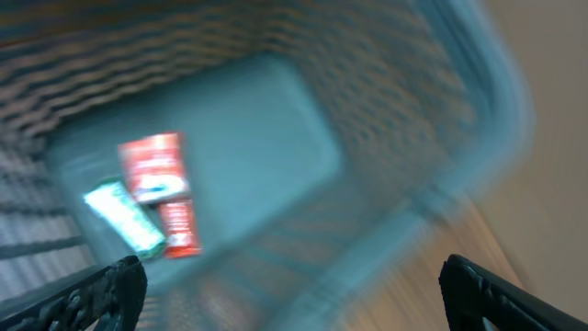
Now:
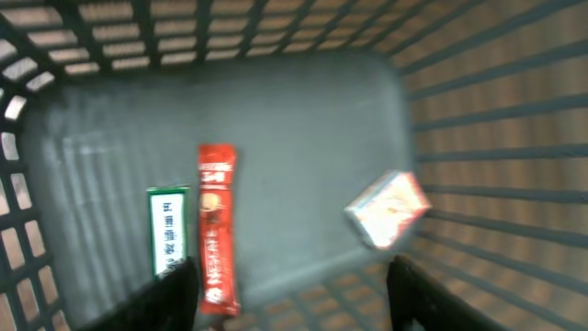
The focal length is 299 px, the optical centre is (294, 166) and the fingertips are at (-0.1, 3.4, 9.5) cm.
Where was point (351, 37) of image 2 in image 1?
[251, 45]
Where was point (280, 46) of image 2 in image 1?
[203, 63]
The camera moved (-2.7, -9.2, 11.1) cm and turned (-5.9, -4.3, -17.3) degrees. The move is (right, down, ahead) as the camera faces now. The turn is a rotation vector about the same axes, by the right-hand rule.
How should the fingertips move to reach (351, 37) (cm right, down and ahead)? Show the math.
Match in image 1: (251, 45)
Lens distortion: small
Without the rotation = (251, 45) rotated by (5.9, 4.3, 17.3) degrees = (316, 4)
Parallax in x = 316 - 351 = -35 px
Pixels from centre = 316 - 294 = 22 px
Depth = (focal length * move right - pixels from centre * move ahead) / parallax = (299 * (-2.7) - 22 * 11.1) / (-35) = (-807.3 - 244.2) / (-35) = -1051.5 / (-35) = 30.0 cm
Right of the camera: about 5.7 cm
Down from the camera: about -13.1 cm
From the fingertips = (right, down, depth) - fingertips = (5.7, -13.1, 30.0) - (-0.1, 3.4, 9.5) = (5.8, -16.5, 20.5) cm
If I closed now, would that point be between the fingertips? no
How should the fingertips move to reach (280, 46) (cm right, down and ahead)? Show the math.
Match in image 1: (203, 63)
Lens distortion: small
Without the rotation = (203, 63) rotated by (5.9, 4.3, 17.3) degrees = (263, 9)
Parallax in y = 9 - 46 = -37 px
Pixels from centre = 9 - 166 = -157 px
Depth = (focal length * move down - pixels from centre * move ahead) / parallax = (299 * (-9.2) - (-157) * 11.1) / (-37) = (-2750.8 - (-1742.7)) / (-37) = -1008.1 / (-37) = 27.2 cm
Right of the camera = (x - centre x) * depth / focal length = (280 - 294) * 27.2 / 299 = -1.3 cm
Down from the camera = (y - centre y) * depth / focal length = (46 - 166) * 27.2 / 299 = -10.9 cm
From the fingertips = (right, down, depth) - fingertips = (-1.3, -10.9, 27.2) - (-0.1, 3.4, 9.5) = (-1.2, -14.3, 17.7) cm
If I closed now, would that point be between the fingertips? no
